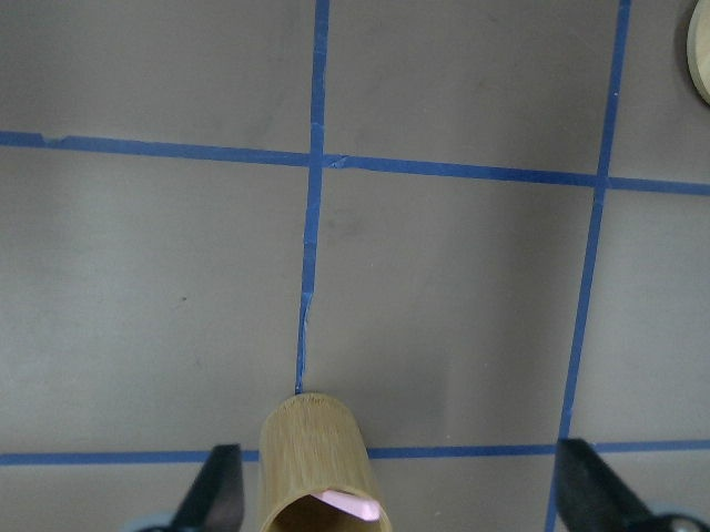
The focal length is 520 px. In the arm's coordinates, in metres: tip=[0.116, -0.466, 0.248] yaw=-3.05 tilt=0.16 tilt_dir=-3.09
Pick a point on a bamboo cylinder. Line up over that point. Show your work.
Bamboo cylinder: pixel (312, 448)
Where the gripper would land: (323, 303)
Gap right in the picture ≈ -0.016 m
Gap up in the picture ≈ -0.079 m
Picture right, in the arm's axes = (cos(yaw), sin(yaw)) = (cos(-3.05), sin(-3.05)) = (-0.996, -0.091)
Picture up, in the arm's axes = (-sin(yaw), cos(yaw)) = (0.091, -0.996)
Move = gap right · picture right + gap up · picture up = -0.016 · (-0.996, -0.091) + (-0.079) · (0.091, -0.996) = (0.009, 0.080) m
Target = tip + move = (0.116, -0.466) + (0.009, 0.080) = (0.125, -0.386) m
Length of the move = √(0.009² + 0.080²) = 0.081 m
Lined up before the move (within 0.02 m)? 0.081 ≥ 0.02, so no
